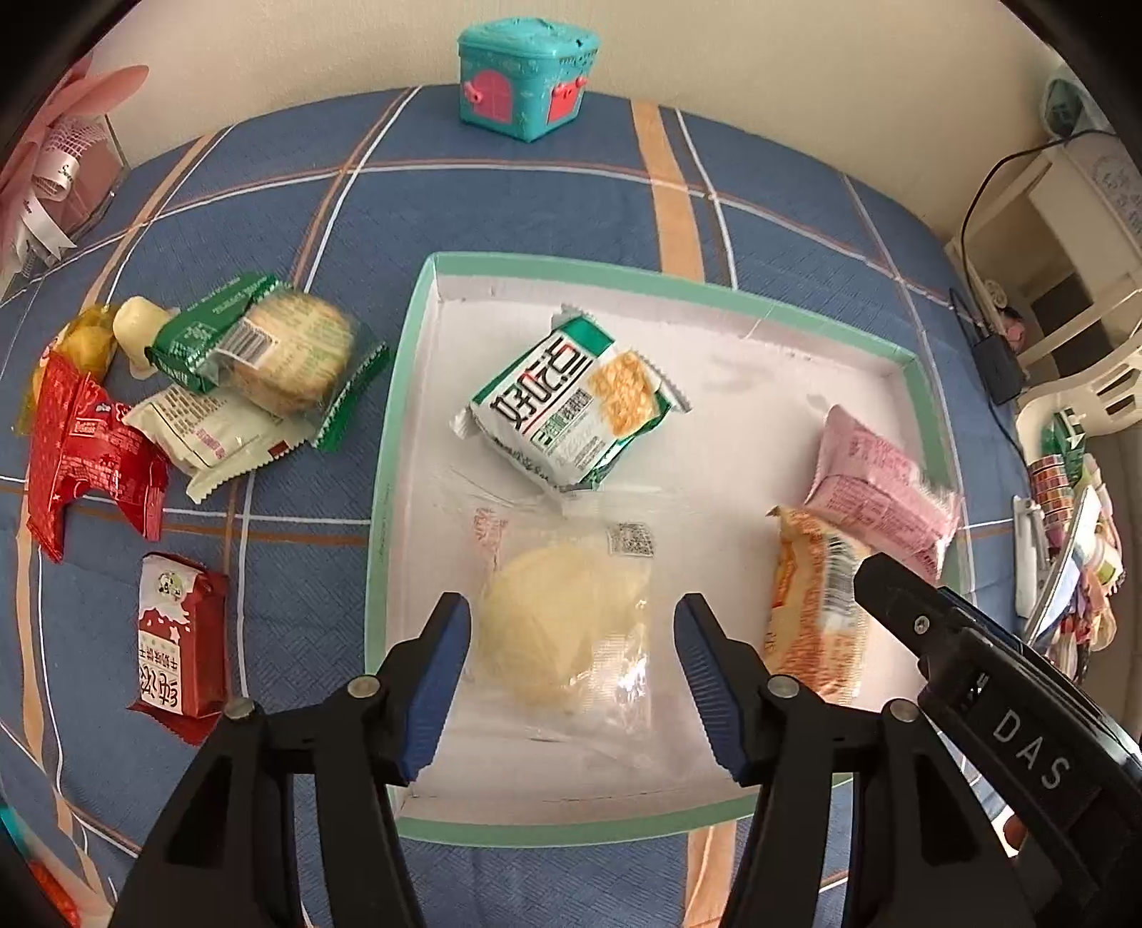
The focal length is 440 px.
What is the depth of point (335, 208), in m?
0.20
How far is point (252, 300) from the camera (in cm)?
14.0
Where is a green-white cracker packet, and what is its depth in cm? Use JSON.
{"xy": [572, 400], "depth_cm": 15.9}
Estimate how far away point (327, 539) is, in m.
0.16
